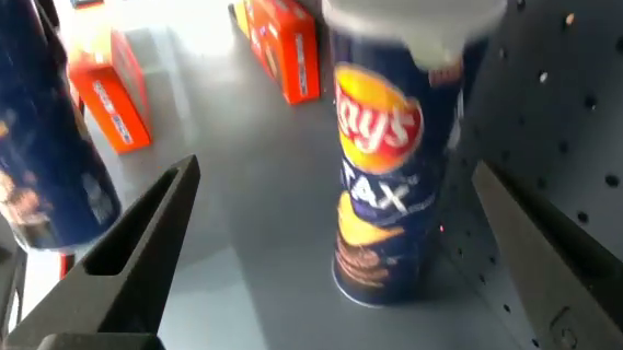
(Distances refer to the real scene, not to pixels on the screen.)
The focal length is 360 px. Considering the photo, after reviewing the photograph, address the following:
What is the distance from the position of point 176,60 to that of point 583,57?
52.9 centimetres

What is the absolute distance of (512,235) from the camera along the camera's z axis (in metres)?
0.097

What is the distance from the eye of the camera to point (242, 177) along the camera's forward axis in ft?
1.212

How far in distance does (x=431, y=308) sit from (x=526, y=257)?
0.639 ft

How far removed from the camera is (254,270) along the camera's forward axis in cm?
29.7

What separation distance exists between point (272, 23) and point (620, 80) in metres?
0.346

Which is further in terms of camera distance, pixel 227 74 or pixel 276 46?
pixel 227 74

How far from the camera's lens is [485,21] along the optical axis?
121 millimetres

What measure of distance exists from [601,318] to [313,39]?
378 mm

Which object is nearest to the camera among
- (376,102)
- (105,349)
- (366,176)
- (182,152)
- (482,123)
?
(105,349)

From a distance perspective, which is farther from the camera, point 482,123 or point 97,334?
point 482,123

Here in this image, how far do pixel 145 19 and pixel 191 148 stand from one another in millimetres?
410

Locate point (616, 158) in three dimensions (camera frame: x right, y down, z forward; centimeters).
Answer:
(12.6, -0.7, 14.5)

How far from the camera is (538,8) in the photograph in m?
0.155

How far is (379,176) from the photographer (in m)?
0.169

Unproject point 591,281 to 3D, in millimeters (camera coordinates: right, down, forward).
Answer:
(58, 22, 73)

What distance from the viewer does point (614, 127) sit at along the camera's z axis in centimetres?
14.2

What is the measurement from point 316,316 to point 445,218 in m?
0.124

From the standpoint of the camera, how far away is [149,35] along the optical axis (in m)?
0.617

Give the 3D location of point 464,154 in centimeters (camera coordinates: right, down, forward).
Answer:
(10.0, -1.3, 23.3)

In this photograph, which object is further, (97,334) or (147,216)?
(147,216)

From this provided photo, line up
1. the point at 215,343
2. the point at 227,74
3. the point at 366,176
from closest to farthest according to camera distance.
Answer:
1. the point at 366,176
2. the point at 215,343
3. the point at 227,74

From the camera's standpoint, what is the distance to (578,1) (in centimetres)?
13.9
